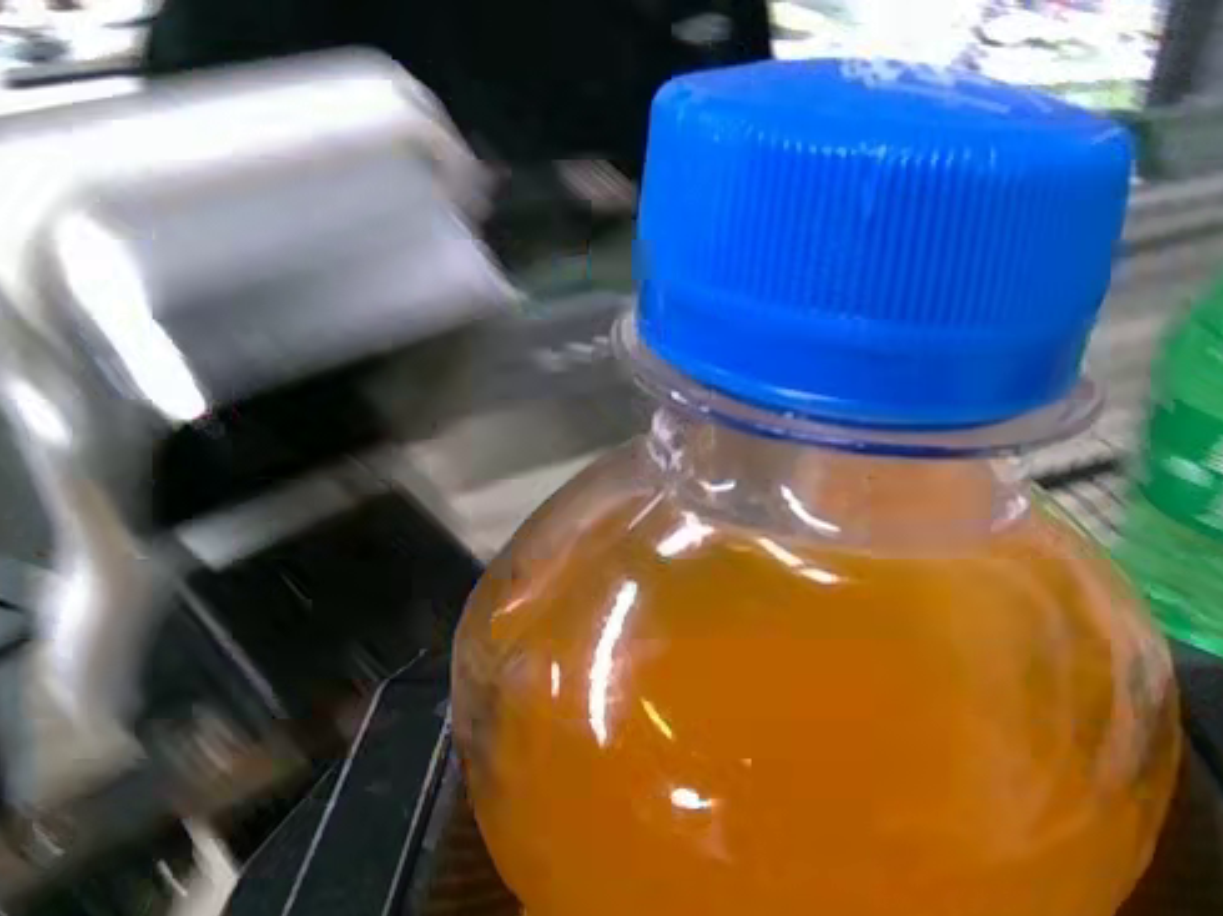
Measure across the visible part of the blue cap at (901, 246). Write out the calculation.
Real size ≈ 2.8 cm
Endpoints: (642, 216), (1108, 270)
Size in pixels = √((1108 - 642)² + (270 - 216)²) = 469 px
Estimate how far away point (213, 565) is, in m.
0.120
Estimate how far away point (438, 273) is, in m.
0.097
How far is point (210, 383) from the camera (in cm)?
8.5
